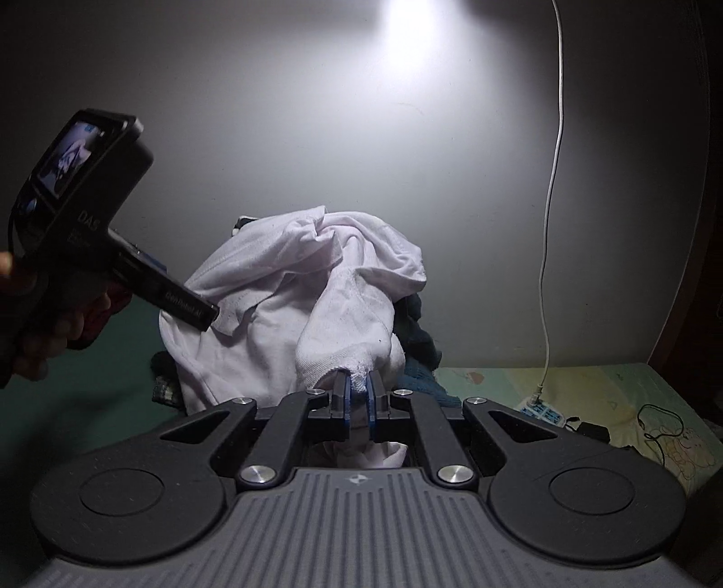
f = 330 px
* **the spot at pixel x=192, y=28 observed depth:** 40.9 cm
* **farther from camera (the spot at pixel x=584, y=338 vs the spot at pixel x=598, y=225):** the spot at pixel x=584, y=338
* **the spot at pixel x=629, y=349 distance from the spot at pixel x=192, y=28:** 135.5 cm
* **closer one (the spot at pixel x=154, y=40, the spot at pixel x=497, y=350):** the spot at pixel x=154, y=40
